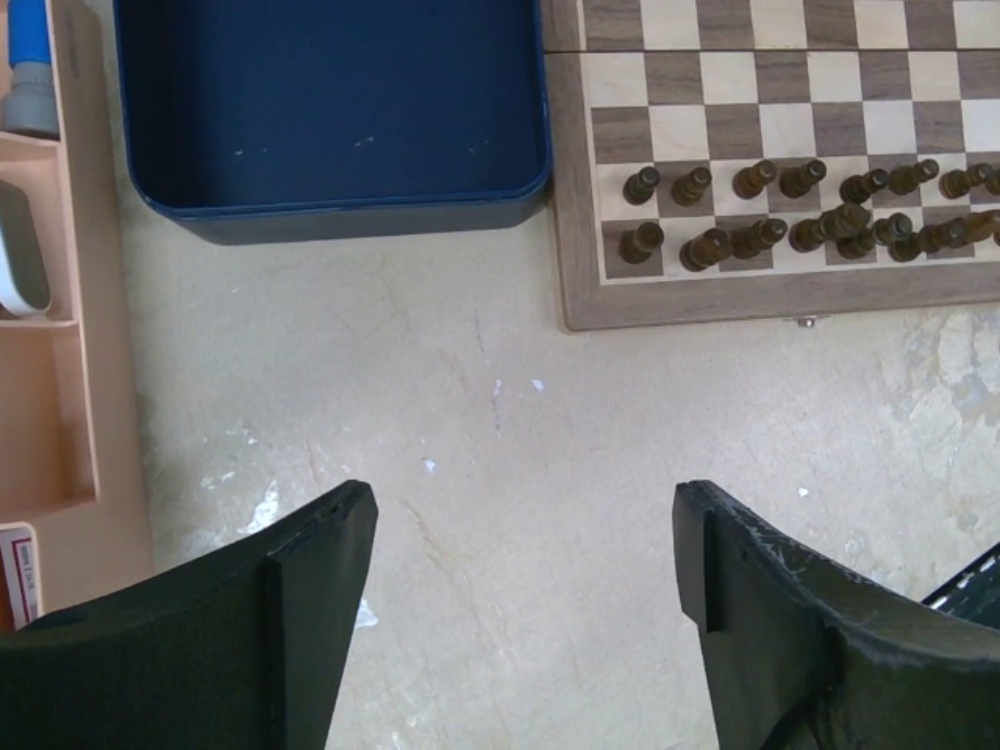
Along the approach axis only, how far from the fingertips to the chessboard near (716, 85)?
Ignoring sideways offset, the chessboard near (716, 85) is ahead of the fingertips along the approach axis by 274 mm.
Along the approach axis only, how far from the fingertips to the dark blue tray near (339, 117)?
Ignoring sideways offset, the dark blue tray near (339, 117) is ahead of the fingertips along the approach axis by 255 mm.
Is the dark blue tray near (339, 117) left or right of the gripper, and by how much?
Lining my fingers up with the dark blue tray near (339, 117) takes a sideways move of 111 mm left.
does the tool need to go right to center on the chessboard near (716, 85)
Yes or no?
yes
